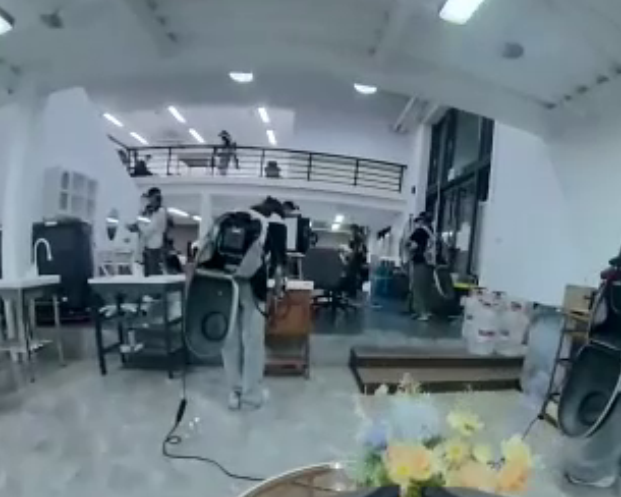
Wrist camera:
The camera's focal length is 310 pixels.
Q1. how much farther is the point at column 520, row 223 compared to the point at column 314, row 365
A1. Depth difference is 0.47 m.

